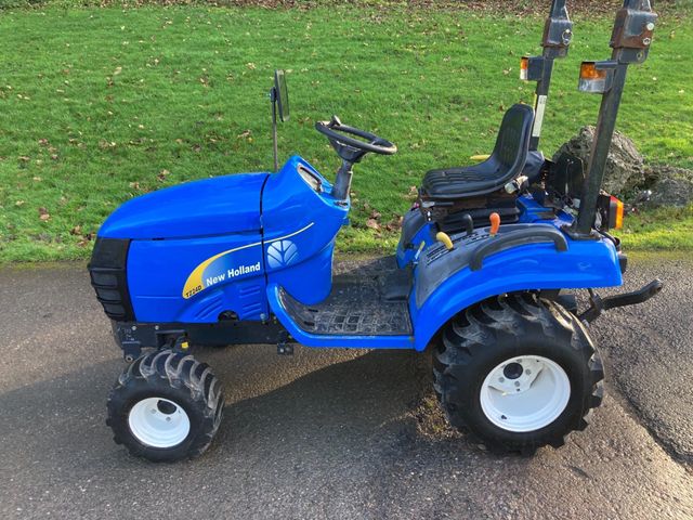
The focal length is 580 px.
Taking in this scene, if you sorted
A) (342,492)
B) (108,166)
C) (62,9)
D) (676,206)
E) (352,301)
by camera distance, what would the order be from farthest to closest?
(62,9) → (108,166) → (676,206) → (352,301) → (342,492)

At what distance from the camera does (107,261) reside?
9.18ft

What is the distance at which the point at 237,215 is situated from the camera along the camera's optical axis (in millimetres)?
2756

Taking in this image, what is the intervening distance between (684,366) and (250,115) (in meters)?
6.09

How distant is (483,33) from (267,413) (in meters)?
9.71

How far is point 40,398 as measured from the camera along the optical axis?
323 centimetres

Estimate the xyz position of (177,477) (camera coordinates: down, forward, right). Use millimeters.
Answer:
(1002, 2662, -782)

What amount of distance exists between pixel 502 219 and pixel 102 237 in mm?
2057

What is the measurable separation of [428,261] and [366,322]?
1.49 ft

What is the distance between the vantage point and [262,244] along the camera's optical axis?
9.15 feet

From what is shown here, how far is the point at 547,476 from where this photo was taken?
103 inches

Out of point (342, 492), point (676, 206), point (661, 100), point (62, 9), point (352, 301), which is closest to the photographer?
point (342, 492)

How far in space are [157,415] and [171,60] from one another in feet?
26.5

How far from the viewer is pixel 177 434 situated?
9.01 ft

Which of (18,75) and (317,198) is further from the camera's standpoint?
(18,75)

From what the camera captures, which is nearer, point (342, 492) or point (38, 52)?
point (342, 492)

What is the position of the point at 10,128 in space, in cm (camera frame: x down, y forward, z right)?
(-168, 738, -430)

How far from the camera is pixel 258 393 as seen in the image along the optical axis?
3.26 meters

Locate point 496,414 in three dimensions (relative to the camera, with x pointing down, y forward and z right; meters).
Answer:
(0.73, 2.73, 0.71)

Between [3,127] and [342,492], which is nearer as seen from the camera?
[342,492]

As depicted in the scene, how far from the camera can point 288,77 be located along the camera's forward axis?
8.95 metres

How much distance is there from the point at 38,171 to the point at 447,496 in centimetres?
597

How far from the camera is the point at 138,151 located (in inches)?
275
